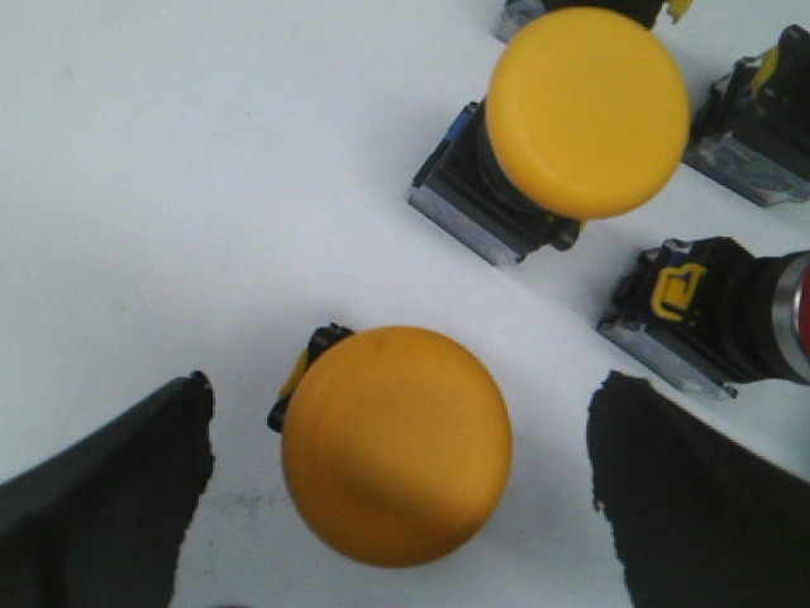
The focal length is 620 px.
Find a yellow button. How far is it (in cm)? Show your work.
Position in the image: (398, 433)
Opposite edges: (396, 327), (396, 565)
Apparent span = 565 - 327 = 238 px
Actual span ≈ 3.7 cm
Depth = focal length * actual span / apparent span = 620 * 3.7 / 238 = 9.6 cm
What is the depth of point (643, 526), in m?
0.098
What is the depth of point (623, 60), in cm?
11.3
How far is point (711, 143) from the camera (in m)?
0.182
